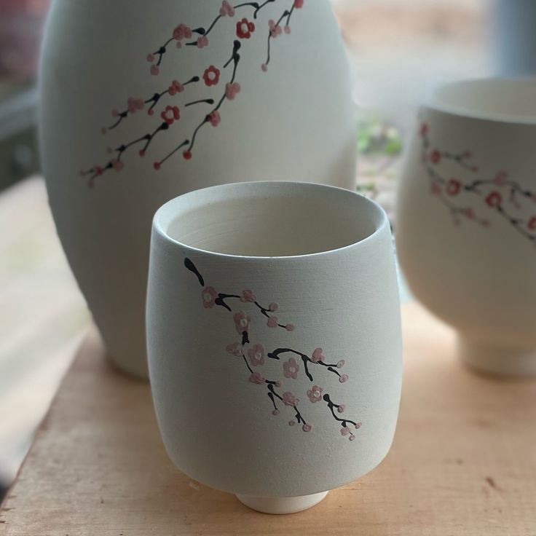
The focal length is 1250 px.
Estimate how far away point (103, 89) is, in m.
0.446
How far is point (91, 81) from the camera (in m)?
0.448
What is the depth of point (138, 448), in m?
0.476
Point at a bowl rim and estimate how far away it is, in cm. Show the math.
Location: (259, 187)
Opposite edges: (156, 213), (386, 215)
Span in pixels = sqrt((386 - 156)**2 + (215 - 213)**2) = 230 px
Real span ~ 7.7 cm
Depth = focal length * real span / span in pixels = 1250 * 7.7 / 230 = 41.8 cm
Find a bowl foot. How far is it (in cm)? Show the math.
Location: (281, 502)
Opposite edges: (240, 502), (327, 494)
Span in pixels = sqrt((327 - 240)**2 + (502 - 494)**2) = 87 px
Real span ~ 3.0 cm
Depth = focal length * real span / span in pixels = 1250 * 3.0 / 87 = 43.1 cm
